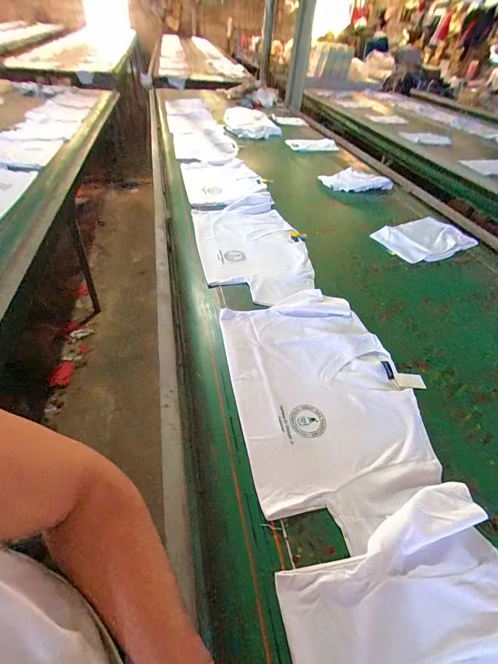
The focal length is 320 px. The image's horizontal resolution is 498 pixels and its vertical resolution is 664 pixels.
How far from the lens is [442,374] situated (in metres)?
0.772

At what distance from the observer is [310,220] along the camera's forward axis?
1.429 meters

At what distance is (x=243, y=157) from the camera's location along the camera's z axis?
1.855 metres

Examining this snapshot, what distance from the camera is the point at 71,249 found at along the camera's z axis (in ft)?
7.057

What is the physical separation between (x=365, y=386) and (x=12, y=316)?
2.149m

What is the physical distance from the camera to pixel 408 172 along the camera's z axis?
229.1cm

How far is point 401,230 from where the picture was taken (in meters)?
1.251

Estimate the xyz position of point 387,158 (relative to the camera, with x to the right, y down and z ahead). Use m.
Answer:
(1.016, -1.268, 2.340)

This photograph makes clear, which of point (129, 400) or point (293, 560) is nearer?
point (293, 560)

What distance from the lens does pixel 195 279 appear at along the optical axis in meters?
1.053

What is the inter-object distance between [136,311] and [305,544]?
1908 millimetres

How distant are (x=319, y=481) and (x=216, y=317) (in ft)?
1.538

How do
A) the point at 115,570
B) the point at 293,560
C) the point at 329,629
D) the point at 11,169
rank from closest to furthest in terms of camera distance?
the point at 115,570 → the point at 329,629 → the point at 293,560 → the point at 11,169

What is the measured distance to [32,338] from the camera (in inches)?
77.09

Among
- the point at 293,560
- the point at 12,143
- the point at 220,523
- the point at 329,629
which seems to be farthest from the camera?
the point at 12,143

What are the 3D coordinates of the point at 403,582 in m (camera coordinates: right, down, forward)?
(0.224, 0.364, 0.464)

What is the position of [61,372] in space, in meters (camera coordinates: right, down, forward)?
(-1.013, 0.217, 1.727)

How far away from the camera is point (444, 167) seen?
213.1cm

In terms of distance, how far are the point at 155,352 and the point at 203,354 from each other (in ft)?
3.907

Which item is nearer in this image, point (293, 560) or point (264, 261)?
point (293, 560)

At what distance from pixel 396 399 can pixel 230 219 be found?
93.1 cm

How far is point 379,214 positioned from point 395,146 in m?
1.310
